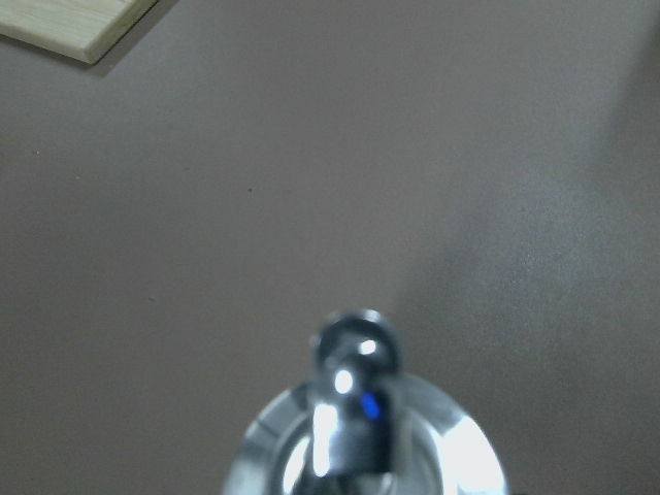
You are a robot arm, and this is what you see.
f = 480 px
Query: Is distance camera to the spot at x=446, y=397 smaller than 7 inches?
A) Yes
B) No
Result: B
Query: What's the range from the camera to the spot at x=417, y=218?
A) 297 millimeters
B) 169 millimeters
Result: A
